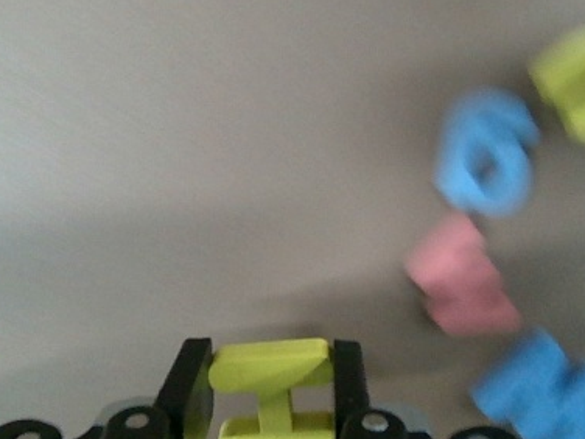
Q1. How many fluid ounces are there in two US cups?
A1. There are 16 US fluid ounces in two US cups.

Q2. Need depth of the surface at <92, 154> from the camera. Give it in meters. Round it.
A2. approximately 0.19 meters

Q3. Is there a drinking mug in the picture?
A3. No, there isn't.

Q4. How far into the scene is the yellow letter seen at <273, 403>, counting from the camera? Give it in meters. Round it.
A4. approximately 0.15 meters

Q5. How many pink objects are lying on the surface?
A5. There is one pink object on the surface.

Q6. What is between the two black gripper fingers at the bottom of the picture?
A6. It is a yellow piece with a wide bar at the top and bottom joined by a narrower stem, like a capital letter I.

